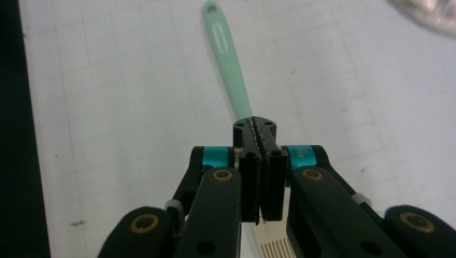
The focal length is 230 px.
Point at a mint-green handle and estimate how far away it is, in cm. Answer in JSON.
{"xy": [217, 29], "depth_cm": 17.9}
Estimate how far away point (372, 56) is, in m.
0.168
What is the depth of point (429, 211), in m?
0.149
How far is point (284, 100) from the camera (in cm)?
16.7
